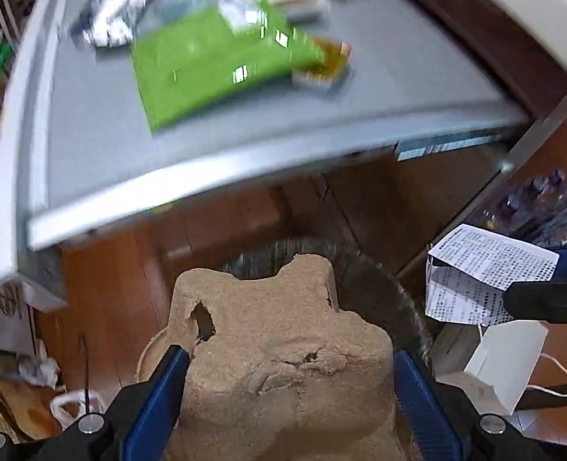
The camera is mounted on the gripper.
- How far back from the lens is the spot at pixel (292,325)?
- 0.104 meters
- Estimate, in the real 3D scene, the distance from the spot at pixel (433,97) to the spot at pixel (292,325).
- 0.218 meters
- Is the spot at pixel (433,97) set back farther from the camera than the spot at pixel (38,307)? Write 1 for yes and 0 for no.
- 1
